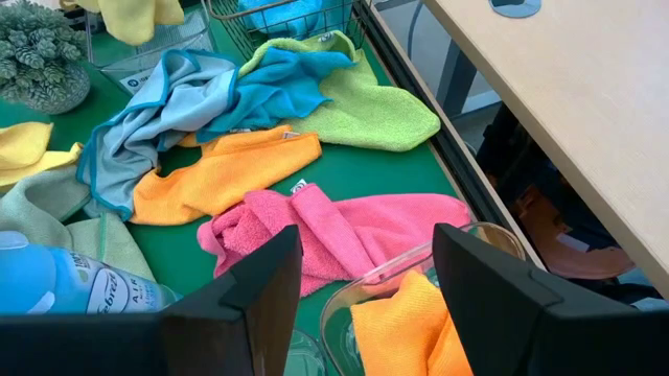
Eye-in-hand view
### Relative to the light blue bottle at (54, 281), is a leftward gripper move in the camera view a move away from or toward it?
toward

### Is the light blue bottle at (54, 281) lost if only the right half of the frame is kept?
yes

